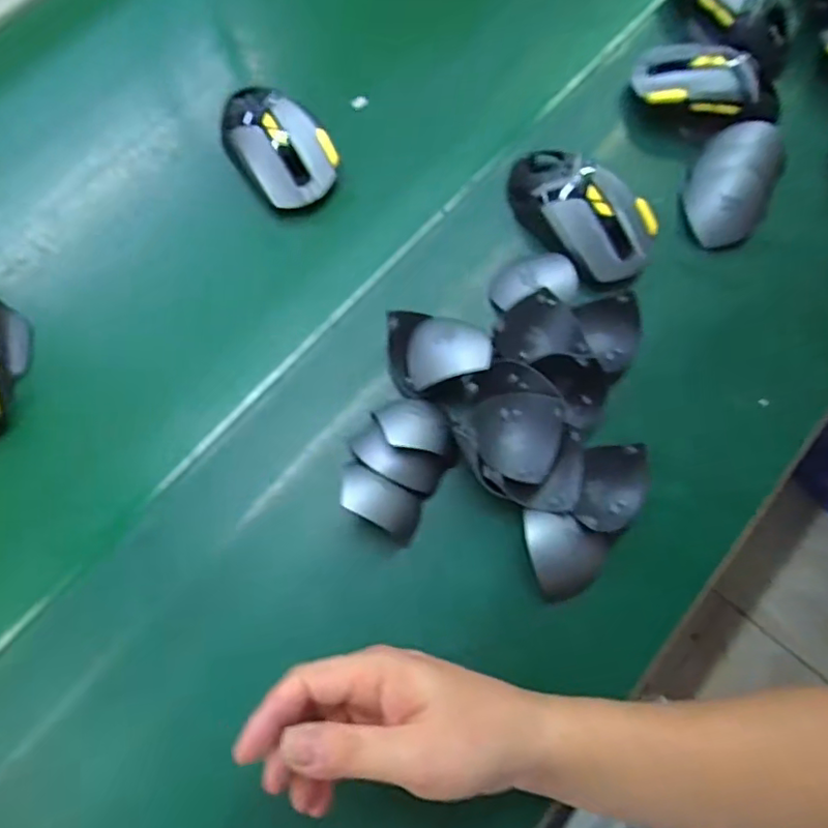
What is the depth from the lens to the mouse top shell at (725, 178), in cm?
50.8
